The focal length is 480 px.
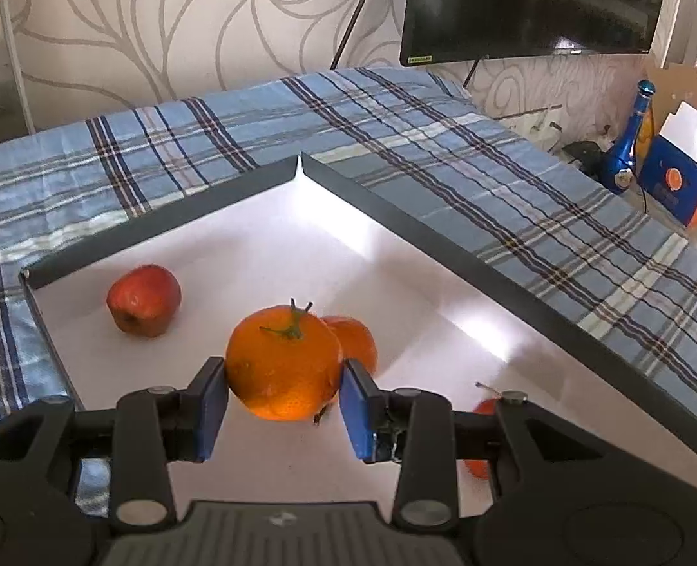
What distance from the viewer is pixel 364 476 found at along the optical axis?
7.06 inches

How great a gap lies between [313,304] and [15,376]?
0.508 ft

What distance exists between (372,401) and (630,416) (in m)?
0.14

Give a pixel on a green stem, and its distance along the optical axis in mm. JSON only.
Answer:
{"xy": [294, 326], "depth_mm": 141}

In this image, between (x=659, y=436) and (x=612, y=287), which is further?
(x=612, y=287)

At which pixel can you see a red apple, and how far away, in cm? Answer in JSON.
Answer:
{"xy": [144, 300], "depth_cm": 20.0}

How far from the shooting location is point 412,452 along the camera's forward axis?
8.3cm

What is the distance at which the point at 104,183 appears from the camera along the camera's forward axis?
0.30 meters

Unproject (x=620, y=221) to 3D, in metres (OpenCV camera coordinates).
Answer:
(0.222, -0.046, 0.344)

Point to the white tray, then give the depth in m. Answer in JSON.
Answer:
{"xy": [415, 234], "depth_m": 0.241}

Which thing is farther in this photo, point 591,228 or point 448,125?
point 448,125

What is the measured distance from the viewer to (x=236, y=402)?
196 mm

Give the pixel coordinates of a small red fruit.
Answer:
(488, 407)

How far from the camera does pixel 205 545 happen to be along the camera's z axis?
5.4cm

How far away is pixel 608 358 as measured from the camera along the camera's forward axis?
185 mm

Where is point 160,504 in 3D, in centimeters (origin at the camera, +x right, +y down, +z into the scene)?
(-2.6, 3.3, 6.1)

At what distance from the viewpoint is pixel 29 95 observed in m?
0.40

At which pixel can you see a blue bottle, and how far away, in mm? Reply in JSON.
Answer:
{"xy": [631, 143], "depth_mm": 1044}

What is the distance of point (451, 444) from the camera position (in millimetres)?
84

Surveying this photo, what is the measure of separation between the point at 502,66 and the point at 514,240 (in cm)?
66.0

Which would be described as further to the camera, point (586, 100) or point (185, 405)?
point (586, 100)

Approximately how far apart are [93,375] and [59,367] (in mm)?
34
